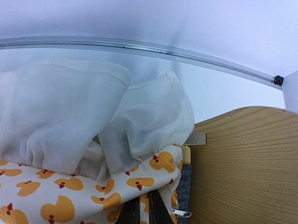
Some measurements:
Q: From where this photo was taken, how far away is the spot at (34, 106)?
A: The distance from the camera to the spot at (34, 106) comes out to 0.096 m.
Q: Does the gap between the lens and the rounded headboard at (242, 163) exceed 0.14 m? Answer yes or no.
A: no
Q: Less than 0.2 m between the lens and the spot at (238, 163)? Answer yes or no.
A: yes
